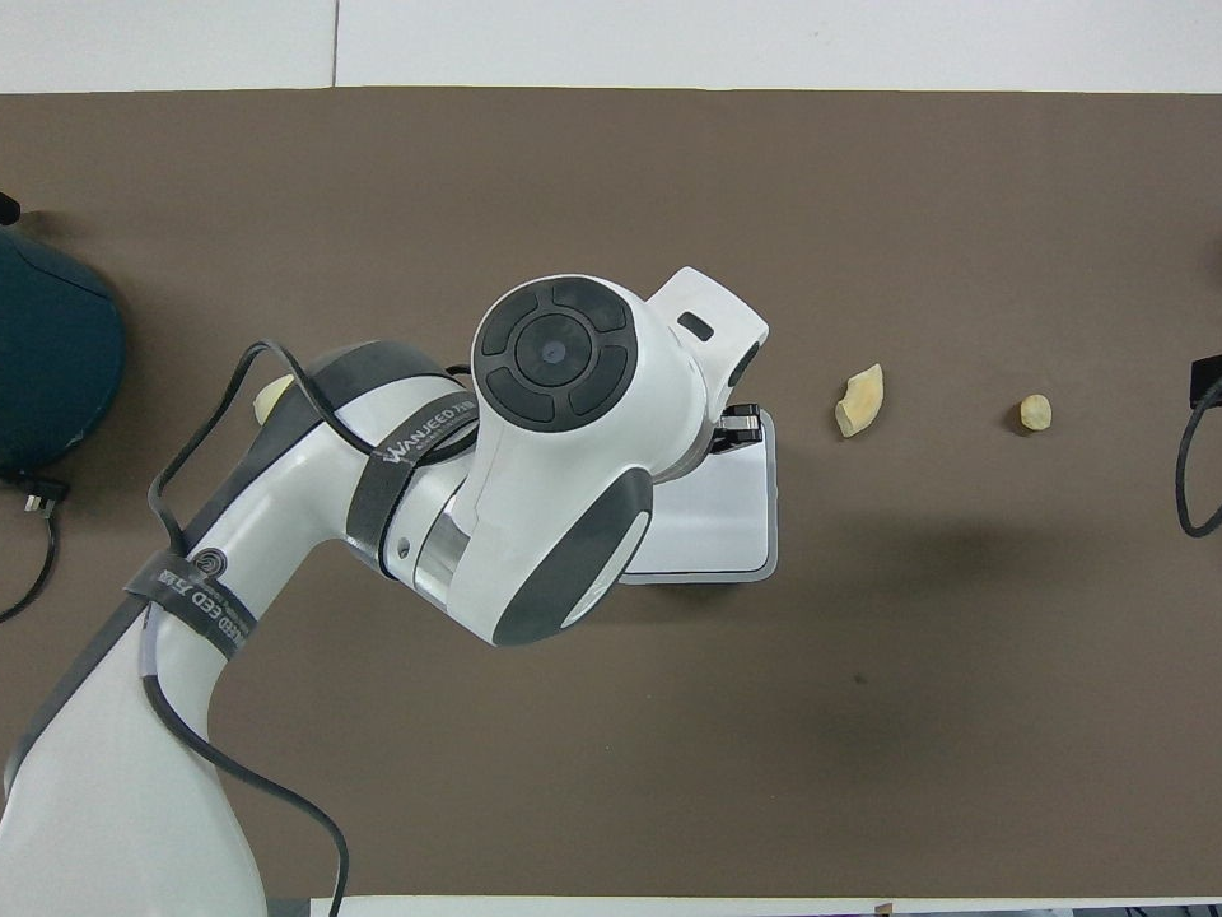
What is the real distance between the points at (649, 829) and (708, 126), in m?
0.692
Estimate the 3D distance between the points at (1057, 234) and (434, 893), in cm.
88.0
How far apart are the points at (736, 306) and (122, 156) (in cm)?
75.5
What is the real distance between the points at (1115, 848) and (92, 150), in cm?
121.9
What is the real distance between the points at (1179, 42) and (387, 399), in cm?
91.4
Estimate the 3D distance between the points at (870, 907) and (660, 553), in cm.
39.8
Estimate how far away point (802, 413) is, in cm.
86.1
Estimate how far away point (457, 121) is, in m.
0.891
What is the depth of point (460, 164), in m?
0.889
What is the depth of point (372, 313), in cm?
87.5
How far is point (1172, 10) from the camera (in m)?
0.914
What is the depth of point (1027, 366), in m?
0.870
